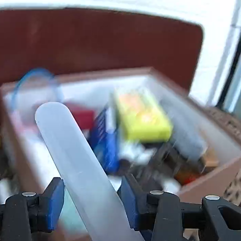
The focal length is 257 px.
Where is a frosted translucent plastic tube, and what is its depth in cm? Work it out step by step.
Pixel: (77, 164)
Edges: (71, 196), (106, 175)
Size in the image = √((106 - 71)² + (196 - 175)²) = 41 px
Actual size ≈ 2.4 cm
Depth = focal length · actual size / size in the image = 257 · 2.4 / 41 = 15.0 cm
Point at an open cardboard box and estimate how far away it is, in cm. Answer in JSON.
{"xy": [211, 184], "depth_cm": 29.2}
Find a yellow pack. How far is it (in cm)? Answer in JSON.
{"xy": [140, 114], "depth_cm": 36.7}
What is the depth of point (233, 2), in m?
0.61
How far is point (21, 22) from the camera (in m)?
0.34
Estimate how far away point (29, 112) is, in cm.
38.2
